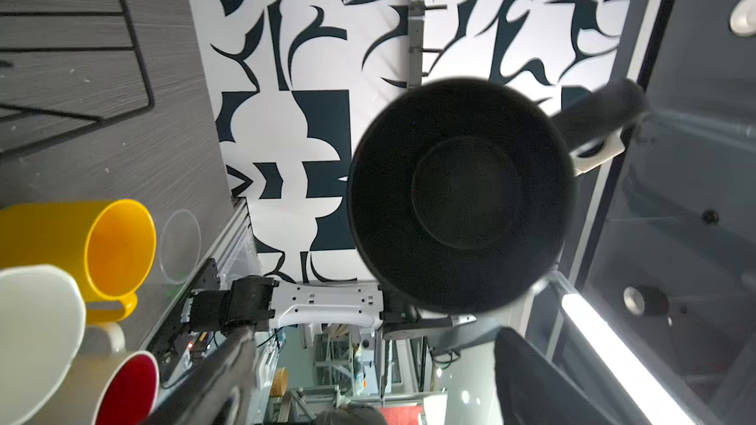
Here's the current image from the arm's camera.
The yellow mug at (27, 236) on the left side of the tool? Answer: Yes.
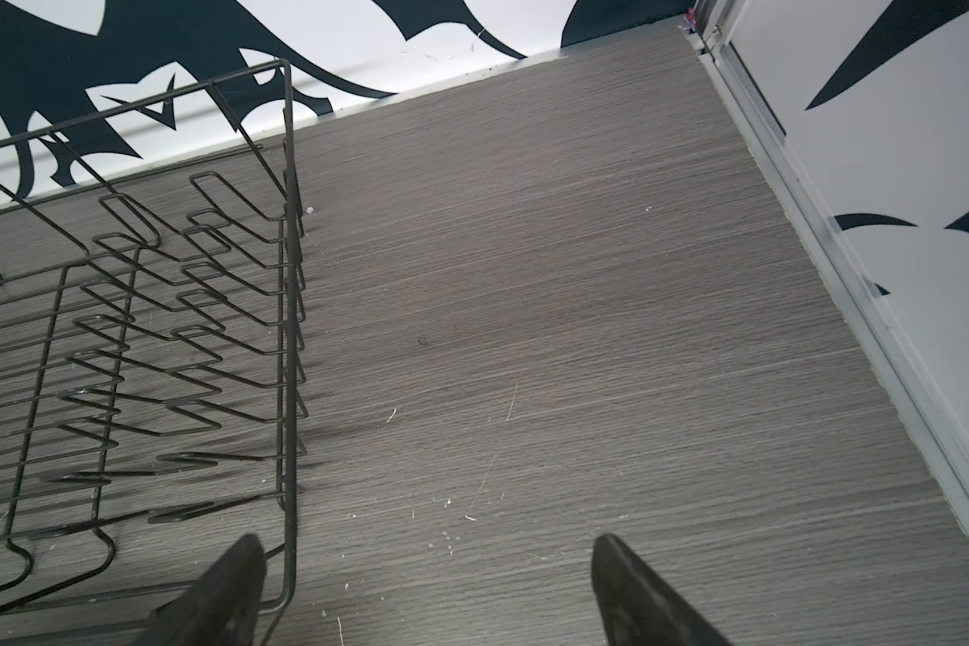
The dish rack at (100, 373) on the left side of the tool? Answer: Yes.
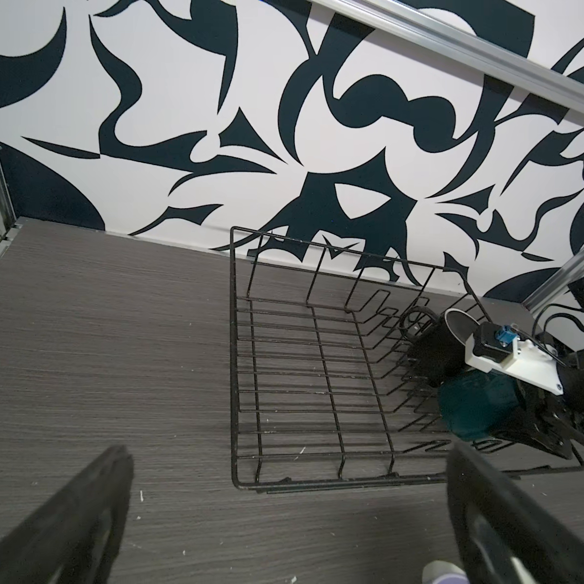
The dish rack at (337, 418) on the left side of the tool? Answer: No.
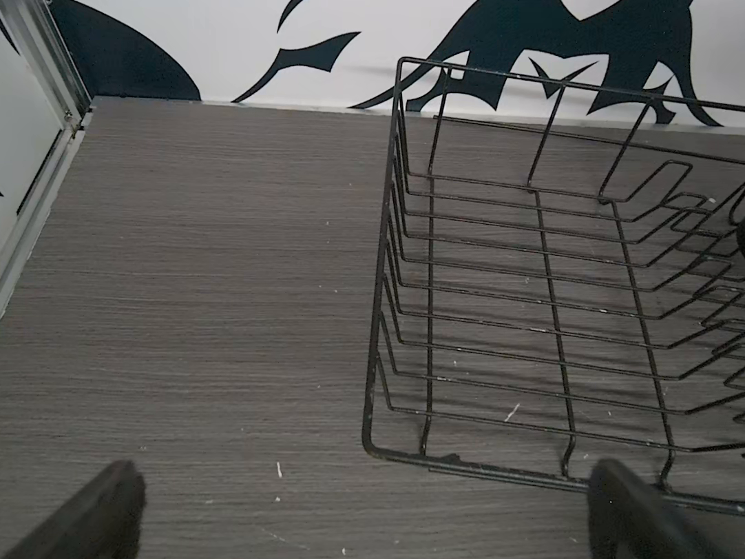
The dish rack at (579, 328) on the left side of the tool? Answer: No.
